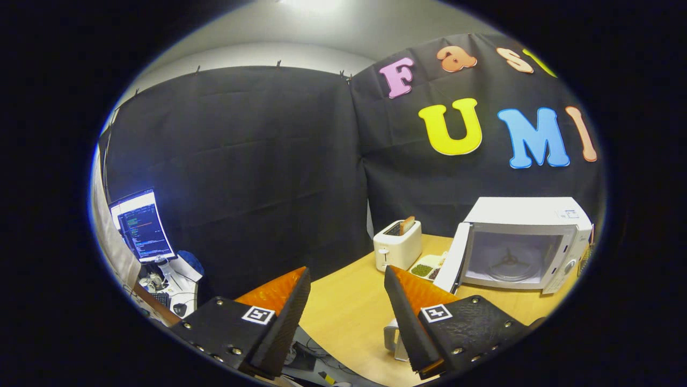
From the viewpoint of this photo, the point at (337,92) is 102 centimeters away.
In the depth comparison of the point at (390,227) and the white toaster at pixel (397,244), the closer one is the white toaster at pixel (397,244).
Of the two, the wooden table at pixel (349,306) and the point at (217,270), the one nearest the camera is the wooden table at pixel (349,306).
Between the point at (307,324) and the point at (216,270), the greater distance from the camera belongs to the point at (216,270).
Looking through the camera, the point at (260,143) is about 78 centimeters away.
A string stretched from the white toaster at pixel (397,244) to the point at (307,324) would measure 39 centimeters.
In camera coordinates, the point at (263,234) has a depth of 81 centimeters.
